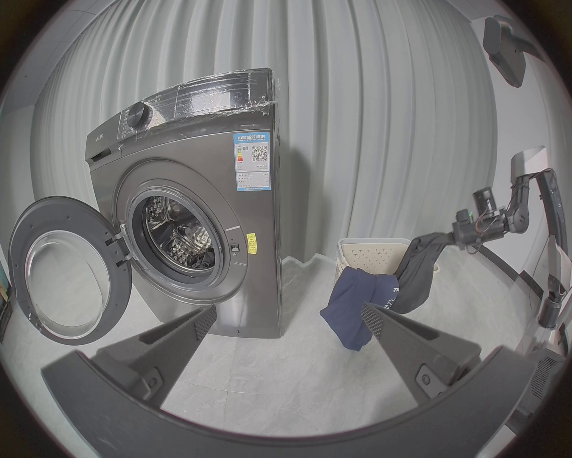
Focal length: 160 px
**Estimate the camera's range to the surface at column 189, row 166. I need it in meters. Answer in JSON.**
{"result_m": 0.271}

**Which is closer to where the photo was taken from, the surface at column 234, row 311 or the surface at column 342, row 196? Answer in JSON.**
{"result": "surface at column 234, row 311"}

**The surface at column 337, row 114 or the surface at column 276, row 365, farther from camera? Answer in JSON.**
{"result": "surface at column 337, row 114"}

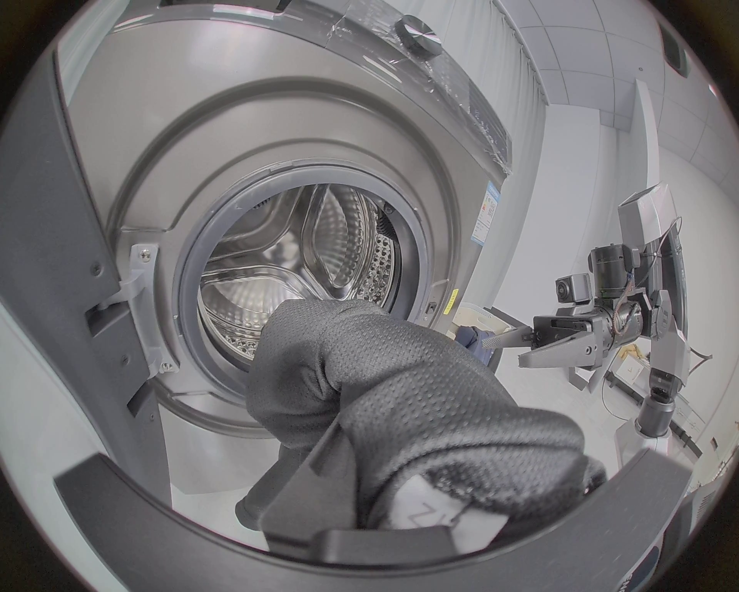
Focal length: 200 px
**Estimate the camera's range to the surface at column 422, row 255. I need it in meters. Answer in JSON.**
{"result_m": 0.271}

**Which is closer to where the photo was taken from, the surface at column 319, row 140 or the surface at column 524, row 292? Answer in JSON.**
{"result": "surface at column 319, row 140"}

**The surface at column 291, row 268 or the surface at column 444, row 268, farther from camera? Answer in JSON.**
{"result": "surface at column 291, row 268"}

